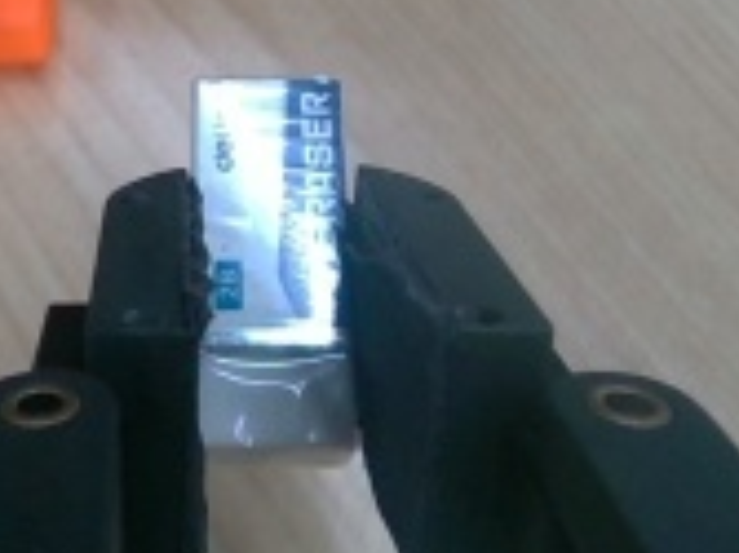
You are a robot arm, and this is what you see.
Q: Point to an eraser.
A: (272,263)
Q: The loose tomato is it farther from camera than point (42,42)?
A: Can't see any loose tomato.
